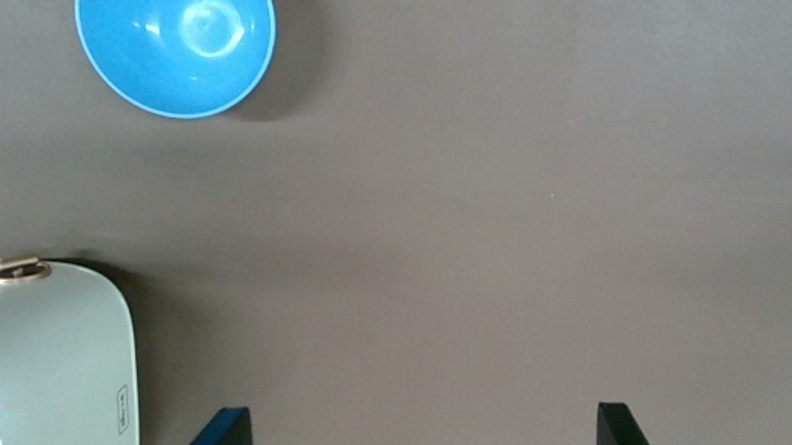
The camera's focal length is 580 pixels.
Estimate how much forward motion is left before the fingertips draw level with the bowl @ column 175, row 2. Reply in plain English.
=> Counting only the direction the gripper points, the bowl @ column 175, row 2 is ahead of the jaw tips by 29.1cm.
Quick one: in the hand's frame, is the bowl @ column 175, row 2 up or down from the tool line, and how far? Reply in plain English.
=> For the arm to point straight at the bowl @ column 175, row 2, its up/down shift in the end effector's frame is 18.4cm up.
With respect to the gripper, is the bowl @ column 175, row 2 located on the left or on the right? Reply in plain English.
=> Relative to the gripper, the bowl @ column 175, row 2 is on the left.
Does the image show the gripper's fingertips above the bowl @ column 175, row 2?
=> No.
